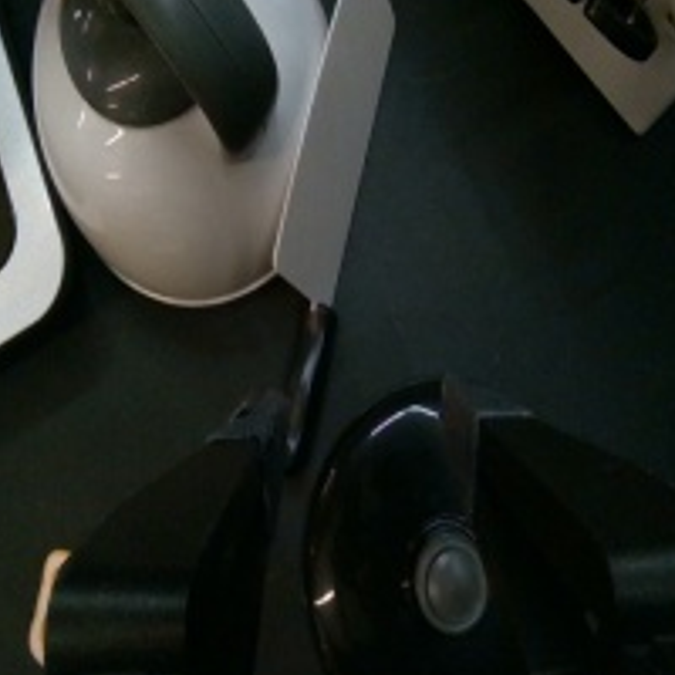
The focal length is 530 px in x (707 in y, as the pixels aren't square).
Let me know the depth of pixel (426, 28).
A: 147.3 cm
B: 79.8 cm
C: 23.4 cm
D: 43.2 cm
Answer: C: 23.4 cm
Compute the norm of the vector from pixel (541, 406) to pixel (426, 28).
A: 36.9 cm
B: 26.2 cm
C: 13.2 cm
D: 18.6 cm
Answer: C: 13.2 cm
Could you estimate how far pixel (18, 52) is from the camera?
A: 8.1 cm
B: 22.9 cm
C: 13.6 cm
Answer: B: 22.9 cm
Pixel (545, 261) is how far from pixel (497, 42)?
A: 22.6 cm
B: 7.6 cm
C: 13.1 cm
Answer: B: 7.6 cm
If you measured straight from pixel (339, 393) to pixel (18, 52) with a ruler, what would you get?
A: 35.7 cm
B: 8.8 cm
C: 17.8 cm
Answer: C: 17.8 cm
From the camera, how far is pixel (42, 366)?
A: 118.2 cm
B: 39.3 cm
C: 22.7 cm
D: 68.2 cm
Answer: C: 22.7 cm
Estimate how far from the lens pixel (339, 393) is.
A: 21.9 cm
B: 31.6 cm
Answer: A: 21.9 cm
